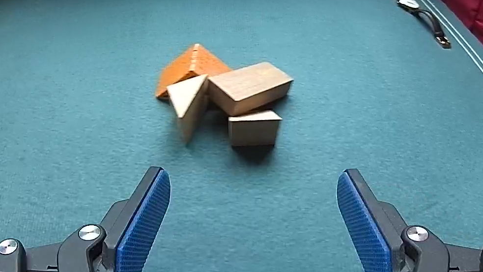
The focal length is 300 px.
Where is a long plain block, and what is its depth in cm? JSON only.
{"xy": [251, 87], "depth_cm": 19.4}
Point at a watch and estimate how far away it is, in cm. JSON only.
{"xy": [414, 6], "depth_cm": 33.5}
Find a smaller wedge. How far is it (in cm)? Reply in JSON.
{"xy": [255, 128], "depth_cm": 17.7}
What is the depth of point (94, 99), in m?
0.205
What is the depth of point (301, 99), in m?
0.220
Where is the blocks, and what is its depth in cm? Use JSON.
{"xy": [224, 96], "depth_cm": 18.3}
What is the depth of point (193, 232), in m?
0.147
